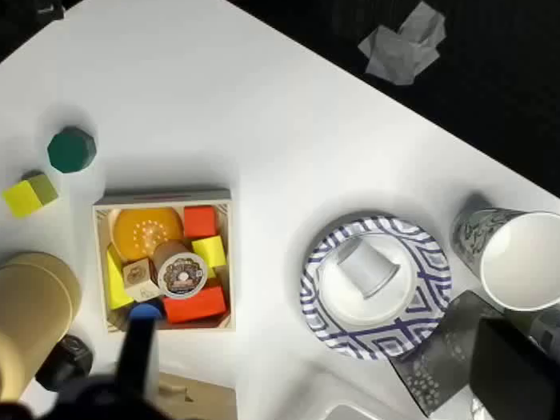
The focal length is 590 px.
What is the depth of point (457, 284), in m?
0.62
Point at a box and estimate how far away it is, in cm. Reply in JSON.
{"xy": [214, 198], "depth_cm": 57.2}
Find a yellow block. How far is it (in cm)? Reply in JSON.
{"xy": [210, 250], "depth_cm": 58.8}
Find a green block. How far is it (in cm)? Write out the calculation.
Position in the image: (71, 146)
Endpoints: (58, 170), (84, 131)
Apparent size = sqrt((84 - 58)^2 + (170 - 131)^2) = 47 px
True size: about 4.4 cm
Depth = focal length * true size / apparent size = 590 * 4.4 / 47 = 55.2 cm
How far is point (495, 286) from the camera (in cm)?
55.7
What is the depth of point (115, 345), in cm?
65.3
